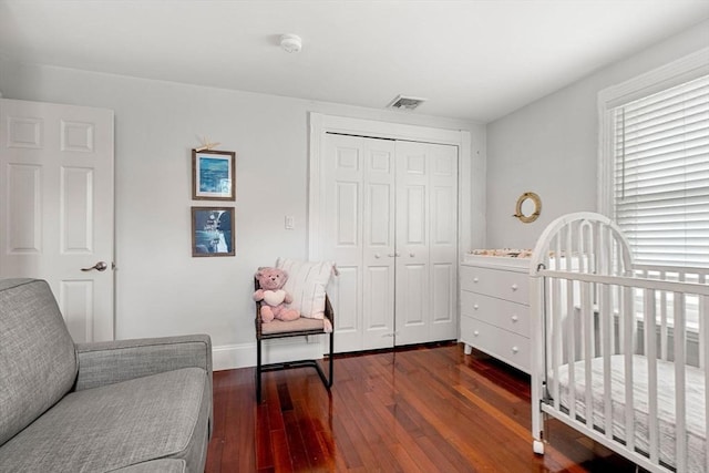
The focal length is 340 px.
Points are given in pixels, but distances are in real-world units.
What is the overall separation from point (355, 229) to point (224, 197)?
113cm

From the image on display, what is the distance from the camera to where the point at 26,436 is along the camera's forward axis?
1.01 metres

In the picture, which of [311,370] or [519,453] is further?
[311,370]

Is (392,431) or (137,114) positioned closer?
(392,431)

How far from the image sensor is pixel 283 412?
2.04 m

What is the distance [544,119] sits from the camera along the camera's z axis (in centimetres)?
282

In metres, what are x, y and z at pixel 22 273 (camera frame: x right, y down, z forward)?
(-2.16, 0.24, 2.19)

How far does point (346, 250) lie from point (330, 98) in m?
1.32

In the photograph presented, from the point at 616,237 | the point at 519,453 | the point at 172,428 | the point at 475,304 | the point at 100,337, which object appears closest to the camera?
the point at 172,428

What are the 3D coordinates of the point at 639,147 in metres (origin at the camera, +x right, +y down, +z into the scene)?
(1.82, -0.57, 2.15)

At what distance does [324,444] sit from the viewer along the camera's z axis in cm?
173

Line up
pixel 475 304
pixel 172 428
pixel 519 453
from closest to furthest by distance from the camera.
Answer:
1. pixel 172 428
2. pixel 519 453
3. pixel 475 304

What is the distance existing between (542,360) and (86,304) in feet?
9.31

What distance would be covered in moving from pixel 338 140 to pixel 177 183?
4.46 ft

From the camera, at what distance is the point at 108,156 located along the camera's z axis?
235 centimetres

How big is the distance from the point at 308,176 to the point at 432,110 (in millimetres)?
1324

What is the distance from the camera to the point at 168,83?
2.57 metres

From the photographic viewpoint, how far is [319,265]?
2.58 metres

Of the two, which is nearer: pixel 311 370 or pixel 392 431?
pixel 392 431

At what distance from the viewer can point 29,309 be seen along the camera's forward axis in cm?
126

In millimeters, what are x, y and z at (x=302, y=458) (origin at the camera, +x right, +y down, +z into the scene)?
(-249, 1070, 1624)

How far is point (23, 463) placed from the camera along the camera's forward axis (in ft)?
2.90

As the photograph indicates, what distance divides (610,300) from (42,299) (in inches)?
100
